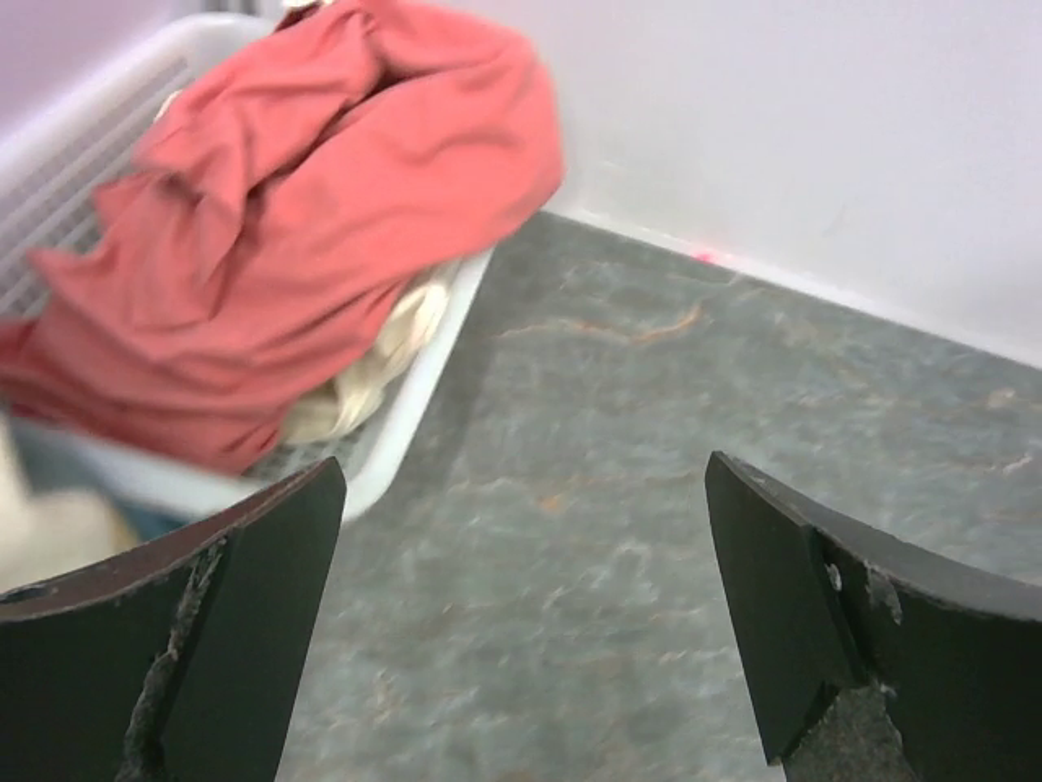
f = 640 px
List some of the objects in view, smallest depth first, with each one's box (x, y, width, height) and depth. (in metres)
- beige cloth: [0, 417, 138, 176], 0.191 m
- red cloth: [0, 0, 562, 472], 0.316 m
- white plastic basket: [0, 15, 492, 505], 0.353 m
- beige cloth: [280, 267, 171, 178], 0.363 m

